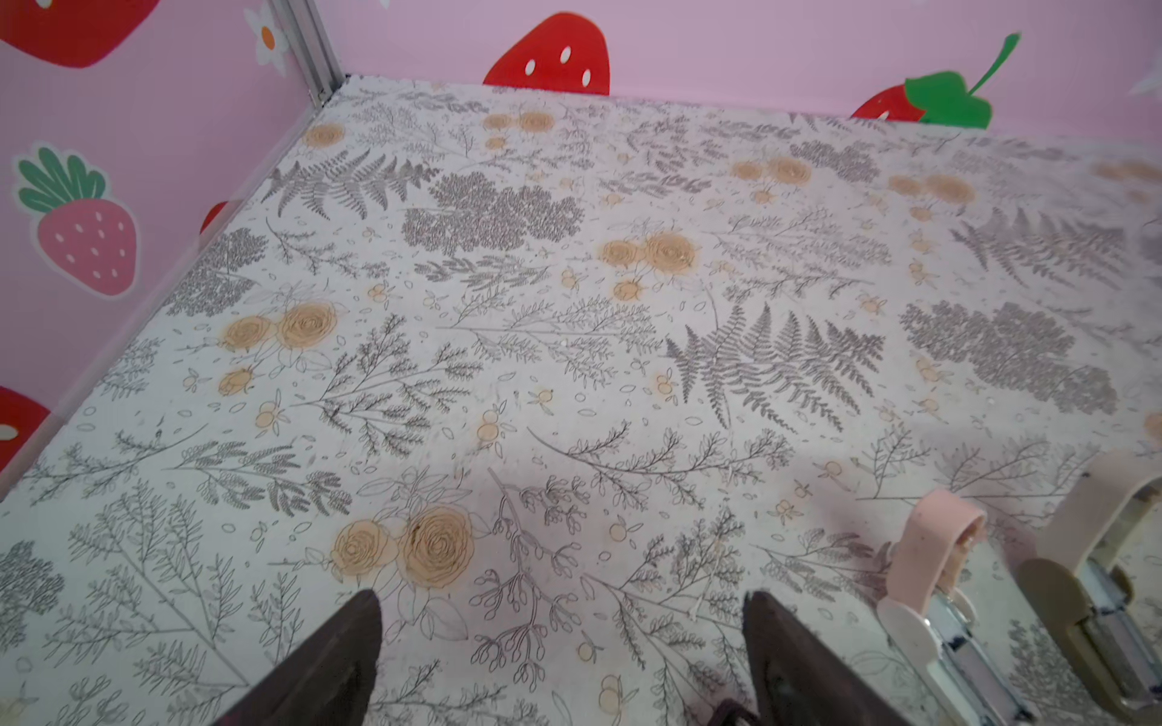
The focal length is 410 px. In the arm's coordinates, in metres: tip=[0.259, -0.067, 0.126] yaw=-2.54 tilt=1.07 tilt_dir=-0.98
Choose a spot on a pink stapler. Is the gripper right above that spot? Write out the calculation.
Pink stapler: at (937, 566)
Going straight down, the gripper lands at: (554, 649)
Error right in the image ≈ 0.154 m
Error up in the image ≈ 0.023 m
Image right, in the arm's axes = (cos(yaw), sin(yaw)) = (cos(-2.54), sin(-2.54)) = (-0.824, -0.566)
Image up, in the arm's axes = (-sin(yaw), cos(yaw)) = (0.566, -0.824)
Move = error right · image right + error up · image up = 0.154 · (-0.824, -0.566) + 0.023 · (0.566, -0.824) = (-0.114, -0.106) m
New position = tip + move = (0.259, -0.067) + (-0.114, -0.106) = (0.145, -0.173) m
Distance to move = √((-0.114)² + (-0.106)²) = 0.156 m
Lined up (within 0.02 m)? 0.156 ≥ 0.02, so no
